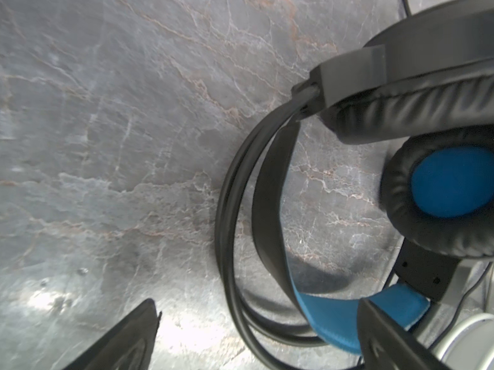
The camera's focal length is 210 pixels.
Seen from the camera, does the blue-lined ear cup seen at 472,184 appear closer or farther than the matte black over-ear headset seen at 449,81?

Farther

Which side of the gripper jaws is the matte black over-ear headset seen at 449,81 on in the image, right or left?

Right

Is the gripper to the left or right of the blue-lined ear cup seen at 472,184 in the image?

Left

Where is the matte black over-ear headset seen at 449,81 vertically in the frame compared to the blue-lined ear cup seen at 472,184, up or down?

Up

